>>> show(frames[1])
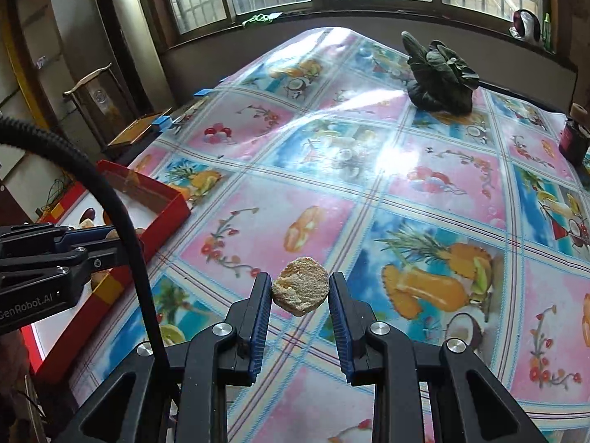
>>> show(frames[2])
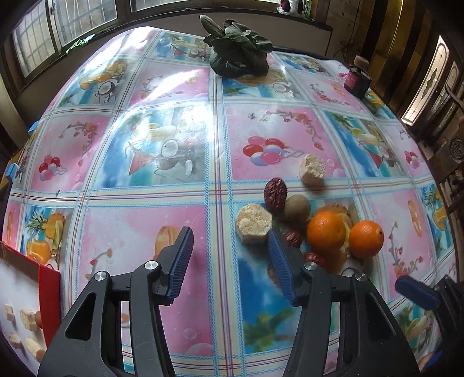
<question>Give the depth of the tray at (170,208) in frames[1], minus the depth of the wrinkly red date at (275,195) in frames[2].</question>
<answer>9.6 centimetres</answer>
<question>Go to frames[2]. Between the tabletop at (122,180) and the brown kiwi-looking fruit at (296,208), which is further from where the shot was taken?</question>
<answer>The tabletop</answer>
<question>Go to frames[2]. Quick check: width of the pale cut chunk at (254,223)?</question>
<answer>2.6 centimetres</answer>
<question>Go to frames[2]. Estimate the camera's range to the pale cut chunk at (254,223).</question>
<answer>12.4 centimetres</answer>
